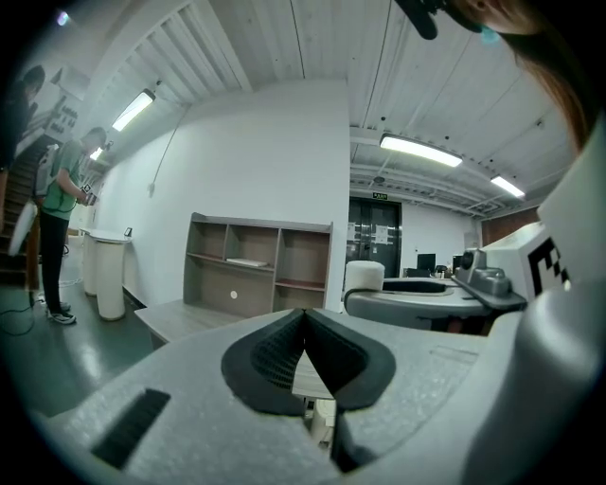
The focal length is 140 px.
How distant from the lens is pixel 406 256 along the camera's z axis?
10.549ft

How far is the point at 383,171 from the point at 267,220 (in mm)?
2560

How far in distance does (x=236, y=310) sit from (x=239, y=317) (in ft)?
0.27

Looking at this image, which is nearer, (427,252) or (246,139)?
(246,139)

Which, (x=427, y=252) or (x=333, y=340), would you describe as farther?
(x=427, y=252)

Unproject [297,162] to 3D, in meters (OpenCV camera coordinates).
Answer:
(-0.035, -0.511, 0.869)

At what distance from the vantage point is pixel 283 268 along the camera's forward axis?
79.5 centimetres

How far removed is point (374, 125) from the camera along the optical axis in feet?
4.94

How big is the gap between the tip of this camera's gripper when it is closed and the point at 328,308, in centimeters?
73.8

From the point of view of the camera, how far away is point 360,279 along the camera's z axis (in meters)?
0.11

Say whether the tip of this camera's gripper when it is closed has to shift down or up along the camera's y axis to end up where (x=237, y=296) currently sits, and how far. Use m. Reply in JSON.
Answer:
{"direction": "down", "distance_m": 0.297}

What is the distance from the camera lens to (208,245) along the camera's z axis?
873 millimetres

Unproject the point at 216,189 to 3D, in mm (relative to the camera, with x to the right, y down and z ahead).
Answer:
(-635, -369, 924)

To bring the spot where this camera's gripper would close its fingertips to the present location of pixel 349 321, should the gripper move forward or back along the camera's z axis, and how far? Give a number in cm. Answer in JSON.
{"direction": "back", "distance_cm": 3.3}

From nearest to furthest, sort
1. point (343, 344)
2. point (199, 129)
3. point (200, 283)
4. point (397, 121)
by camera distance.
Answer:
point (343, 344)
point (200, 283)
point (199, 129)
point (397, 121)

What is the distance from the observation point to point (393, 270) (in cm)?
329.9

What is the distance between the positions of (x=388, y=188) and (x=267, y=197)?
11.322ft

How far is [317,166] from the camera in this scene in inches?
33.57

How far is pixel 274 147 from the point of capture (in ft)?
2.96

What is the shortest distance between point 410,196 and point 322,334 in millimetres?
4089

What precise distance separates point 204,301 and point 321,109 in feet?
5.56

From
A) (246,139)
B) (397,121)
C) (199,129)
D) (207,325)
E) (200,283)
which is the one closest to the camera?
(207,325)

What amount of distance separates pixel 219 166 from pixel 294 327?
4.082 feet

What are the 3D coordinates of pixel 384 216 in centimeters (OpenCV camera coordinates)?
(215.4, -62.8, 344.4)

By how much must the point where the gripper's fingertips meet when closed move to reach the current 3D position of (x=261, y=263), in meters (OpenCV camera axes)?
(-0.228, 0.073, 0.631)

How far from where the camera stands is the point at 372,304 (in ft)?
0.30

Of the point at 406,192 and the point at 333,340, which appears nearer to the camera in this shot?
the point at 333,340
